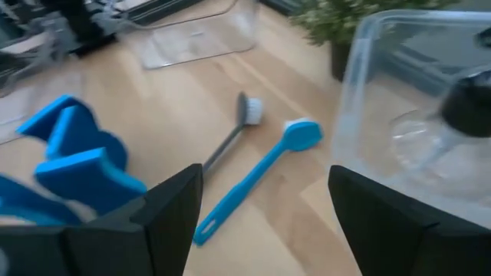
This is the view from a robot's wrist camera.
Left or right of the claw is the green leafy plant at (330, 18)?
right
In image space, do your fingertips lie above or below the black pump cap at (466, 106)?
below
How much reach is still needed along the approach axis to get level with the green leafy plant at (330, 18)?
19.5 cm
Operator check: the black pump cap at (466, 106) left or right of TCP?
right
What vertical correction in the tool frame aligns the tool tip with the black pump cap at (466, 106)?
up: 2.4 cm
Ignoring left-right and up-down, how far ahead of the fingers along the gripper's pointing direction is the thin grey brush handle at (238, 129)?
22.7 cm
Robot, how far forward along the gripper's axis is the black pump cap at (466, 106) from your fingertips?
3.5 cm
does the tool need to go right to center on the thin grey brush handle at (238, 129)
no
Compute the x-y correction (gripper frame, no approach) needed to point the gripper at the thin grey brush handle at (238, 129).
left: 2.0 cm; down: 5.6 cm
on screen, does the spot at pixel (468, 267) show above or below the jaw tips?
below
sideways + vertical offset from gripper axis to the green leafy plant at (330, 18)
right: 8.0 cm; up: 8.1 cm
